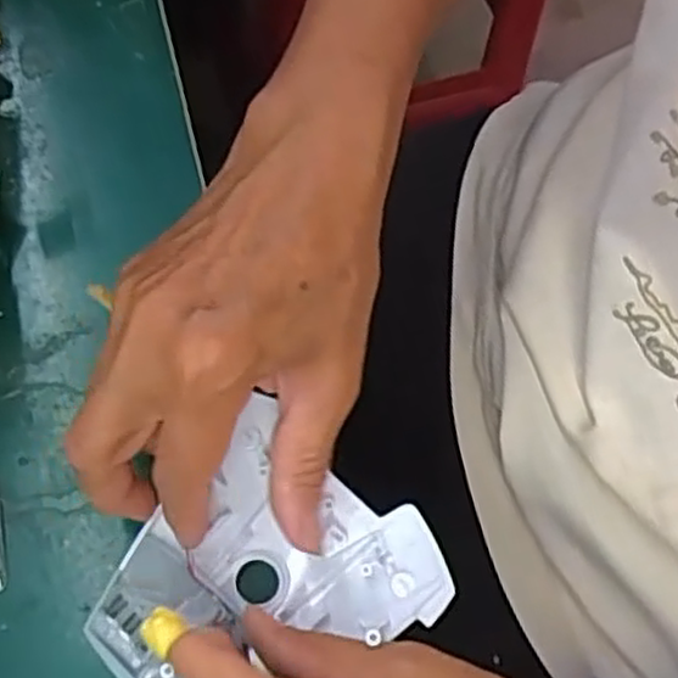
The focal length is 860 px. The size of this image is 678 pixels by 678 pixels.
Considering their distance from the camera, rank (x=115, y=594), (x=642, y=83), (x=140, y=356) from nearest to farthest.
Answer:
(x=140, y=356) < (x=115, y=594) < (x=642, y=83)

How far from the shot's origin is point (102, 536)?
0.310 metres

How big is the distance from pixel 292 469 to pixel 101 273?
0.139 meters

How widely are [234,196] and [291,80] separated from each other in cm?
4.7

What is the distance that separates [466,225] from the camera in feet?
1.609

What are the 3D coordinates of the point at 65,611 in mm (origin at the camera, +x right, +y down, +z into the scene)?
(-100, 100, 301)

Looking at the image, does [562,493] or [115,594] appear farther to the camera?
[562,493]

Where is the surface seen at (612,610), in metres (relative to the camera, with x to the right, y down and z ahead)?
(0.129, 0.129, 0.410)

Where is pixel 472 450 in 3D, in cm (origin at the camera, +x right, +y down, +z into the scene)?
(7.3, 6.2, 47.4)

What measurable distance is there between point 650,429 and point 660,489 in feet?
0.090

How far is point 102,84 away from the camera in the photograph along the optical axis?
1.288ft

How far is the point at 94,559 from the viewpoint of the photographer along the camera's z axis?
307mm

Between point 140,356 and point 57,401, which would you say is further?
point 57,401

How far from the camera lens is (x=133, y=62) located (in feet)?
1.303

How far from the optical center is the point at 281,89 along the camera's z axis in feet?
0.933

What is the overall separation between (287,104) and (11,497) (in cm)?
17.6

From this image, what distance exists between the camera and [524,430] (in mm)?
406

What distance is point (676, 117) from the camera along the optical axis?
0.994 ft

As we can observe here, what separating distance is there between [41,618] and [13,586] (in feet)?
0.053

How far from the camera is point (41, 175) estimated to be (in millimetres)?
368

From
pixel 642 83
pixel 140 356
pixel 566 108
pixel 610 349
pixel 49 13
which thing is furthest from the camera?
pixel 566 108

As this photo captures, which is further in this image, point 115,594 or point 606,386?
point 606,386
